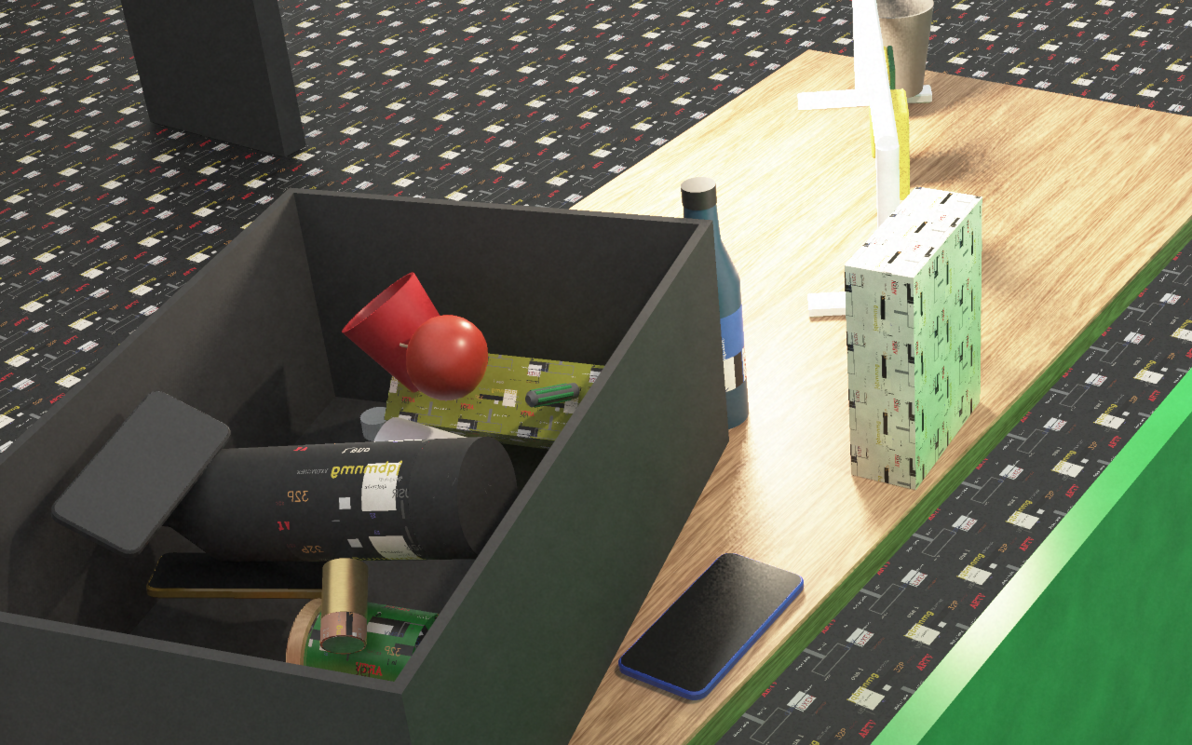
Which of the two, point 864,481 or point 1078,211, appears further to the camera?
point 1078,211

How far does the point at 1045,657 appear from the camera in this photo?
1.066 meters

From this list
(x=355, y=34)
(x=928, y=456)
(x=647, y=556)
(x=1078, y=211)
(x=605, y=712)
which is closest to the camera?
(x=605, y=712)

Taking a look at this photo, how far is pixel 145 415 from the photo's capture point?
1.411 meters

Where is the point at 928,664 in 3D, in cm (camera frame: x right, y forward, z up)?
(46.5, 257.7, -40.7)

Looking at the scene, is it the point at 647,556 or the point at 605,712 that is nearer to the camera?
the point at 605,712

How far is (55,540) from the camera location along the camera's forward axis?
1.382 metres

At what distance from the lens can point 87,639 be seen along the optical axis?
1134 mm

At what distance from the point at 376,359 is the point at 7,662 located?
0.454m

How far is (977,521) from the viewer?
2.845 metres

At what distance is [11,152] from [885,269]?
11.404 feet

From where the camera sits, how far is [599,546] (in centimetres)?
134.9

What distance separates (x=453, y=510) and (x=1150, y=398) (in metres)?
2.069

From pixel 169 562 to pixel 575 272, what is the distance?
1.384ft

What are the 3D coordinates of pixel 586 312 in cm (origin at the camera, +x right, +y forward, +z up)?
(-0.9, 161.2, 5.2)

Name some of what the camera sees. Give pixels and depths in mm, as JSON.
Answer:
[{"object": "screwdriver", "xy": [552, 395], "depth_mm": 1511}, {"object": "cup", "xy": [392, 325], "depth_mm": 1512}]

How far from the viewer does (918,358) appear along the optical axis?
4.894ft

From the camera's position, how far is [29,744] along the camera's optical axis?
121.4cm
